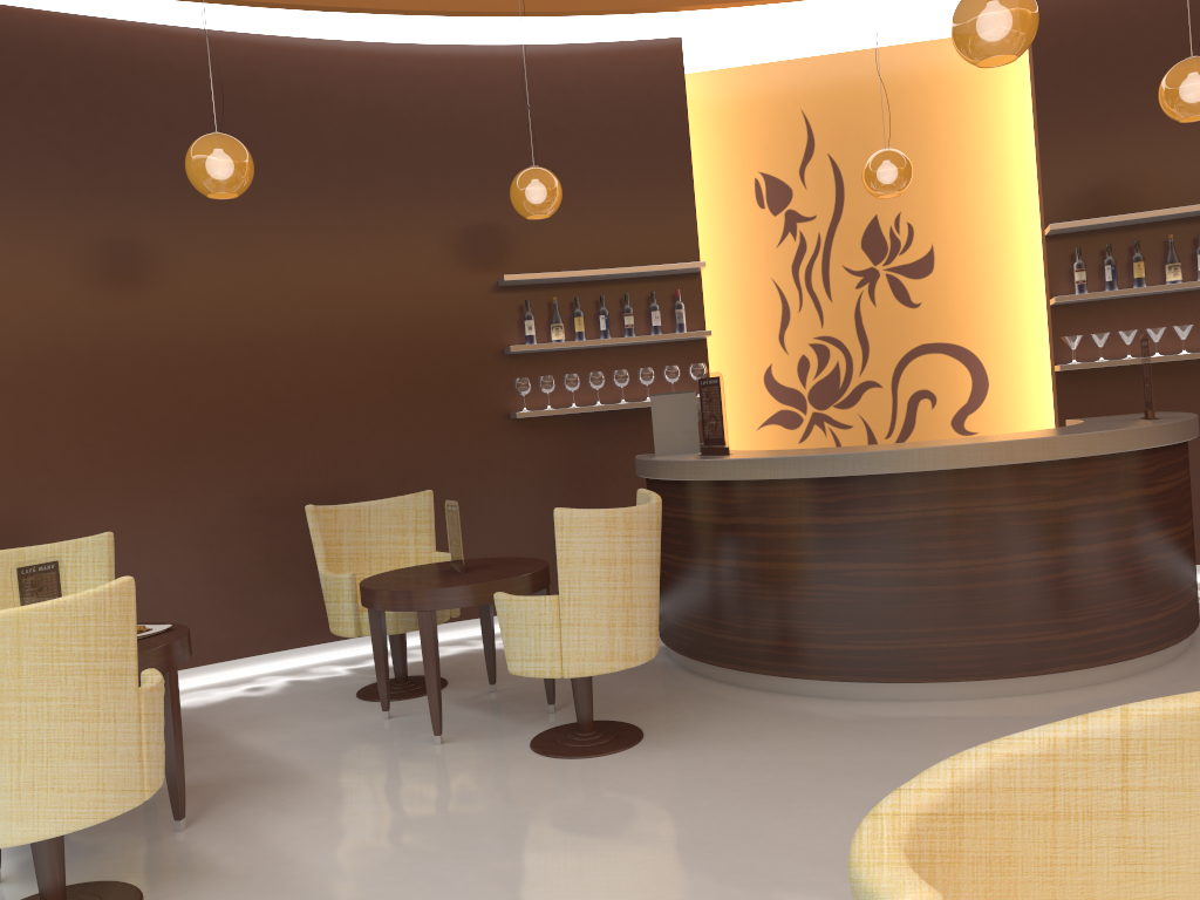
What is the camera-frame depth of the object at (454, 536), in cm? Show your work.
Opposite edges: (450, 500), (458, 571)
Physical size across the view ≈ 33.7 cm
Apparent size = sqrt((458 - 450)^2 + (571 - 500)^2) = 71 px
Focal length ≈ 1040 px
Distance = focal length * physical size / apparent size = 1040 * 33.7 / 71 = 493.6 cm
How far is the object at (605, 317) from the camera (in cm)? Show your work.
Opposite edges: (602, 294), (605, 339)
Physical size across the view ≈ 29.0 cm
Apparent size = sqrt((605 - 602)^2 + (339 - 294)^2) = 45 px
Distance = focal length * physical size / apparent size = 1040 * 29.0 / 45 = 670.2 cm
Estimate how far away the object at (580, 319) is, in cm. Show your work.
Opposite edges: (576, 296), (580, 341)
Physical size across the view ≈ 29.1 cm
Apparent size = sqrt((580 - 576)^2 + (341 - 296)^2) = 45 px
Distance = focal length * physical size / apparent size = 1040 * 29.1 / 45 = 672.5 cm
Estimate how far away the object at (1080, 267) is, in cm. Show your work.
Opposite edges: (1078, 247), (1081, 294)
Physical size across the view ≈ 28.8 cm
Apparent size = sqrt((1081 - 1078)^2 + (294 - 247)^2) = 47 px
Distance = focal length * physical size / apparent size = 1040 * 28.8 / 47 = 637.3 cm
